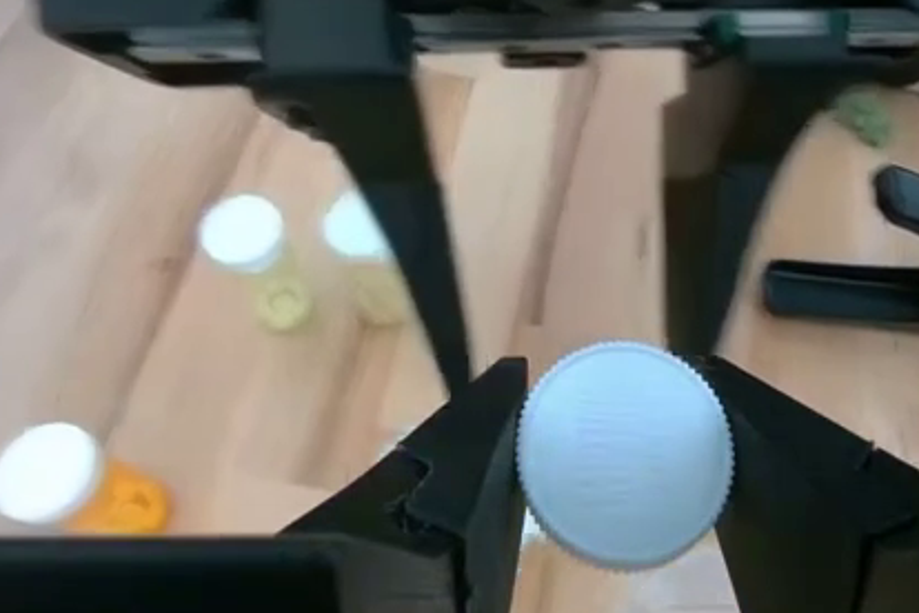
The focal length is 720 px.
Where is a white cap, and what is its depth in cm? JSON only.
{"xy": [624, 427], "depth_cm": 8.5}
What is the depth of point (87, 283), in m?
0.29
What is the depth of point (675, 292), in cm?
15.8
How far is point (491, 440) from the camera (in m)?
0.08
